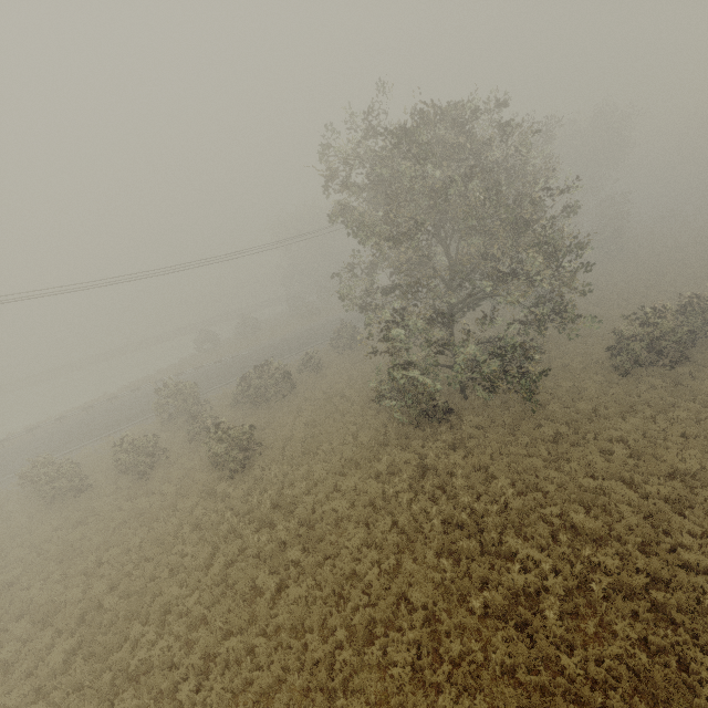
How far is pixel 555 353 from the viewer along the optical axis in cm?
2284

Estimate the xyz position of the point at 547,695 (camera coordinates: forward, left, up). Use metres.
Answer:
(7.96, -4.34, -7.67)

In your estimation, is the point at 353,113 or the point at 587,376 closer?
the point at 353,113

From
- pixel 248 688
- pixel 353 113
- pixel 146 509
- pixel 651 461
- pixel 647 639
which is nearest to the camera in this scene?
pixel 647 639

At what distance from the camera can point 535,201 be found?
13.7 metres

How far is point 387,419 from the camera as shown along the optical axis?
19.8 meters

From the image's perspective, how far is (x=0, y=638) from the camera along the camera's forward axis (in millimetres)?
12133

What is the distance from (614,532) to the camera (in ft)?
36.1

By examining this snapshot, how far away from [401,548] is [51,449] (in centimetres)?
2831

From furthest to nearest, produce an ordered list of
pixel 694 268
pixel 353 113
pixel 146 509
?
pixel 694 268, pixel 146 509, pixel 353 113

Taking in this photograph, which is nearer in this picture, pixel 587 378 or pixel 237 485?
pixel 237 485

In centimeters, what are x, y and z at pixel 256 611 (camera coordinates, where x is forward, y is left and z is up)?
(1132, 313, -822)

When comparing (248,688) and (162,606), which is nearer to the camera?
(248,688)

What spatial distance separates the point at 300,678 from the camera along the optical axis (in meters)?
9.21

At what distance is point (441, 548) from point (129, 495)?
1633 centimetres

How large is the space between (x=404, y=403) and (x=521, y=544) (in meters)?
8.37

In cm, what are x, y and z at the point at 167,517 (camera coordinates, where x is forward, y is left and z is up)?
(1669, 879, -769)

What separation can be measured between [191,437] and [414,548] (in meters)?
15.9

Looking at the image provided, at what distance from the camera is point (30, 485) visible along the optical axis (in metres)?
20.5

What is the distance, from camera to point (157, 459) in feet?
70.0

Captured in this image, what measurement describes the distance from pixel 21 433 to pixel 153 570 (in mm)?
25809

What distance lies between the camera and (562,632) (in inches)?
346
